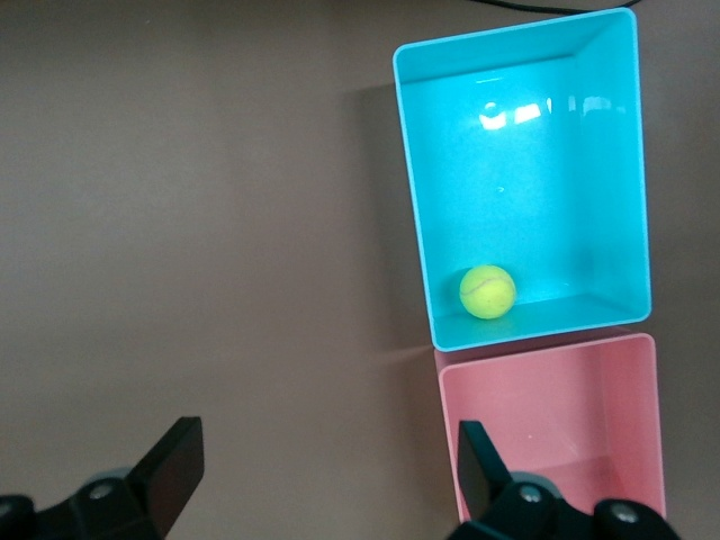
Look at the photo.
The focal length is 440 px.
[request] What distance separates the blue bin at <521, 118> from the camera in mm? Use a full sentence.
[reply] The blue bin at <521, 118> lies at roughly 536 mm from the camera.
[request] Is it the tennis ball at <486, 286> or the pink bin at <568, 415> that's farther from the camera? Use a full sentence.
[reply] Between the tennis ball at <486, 286> and the pink bin at <568, 415>, the greater distance from the camera belongs to the pink bin.
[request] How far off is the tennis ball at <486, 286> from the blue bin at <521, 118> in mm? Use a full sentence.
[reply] The estimated distance from the tennis ball at <486, 286> to the blue bin at <521, 118> is 214 mm.
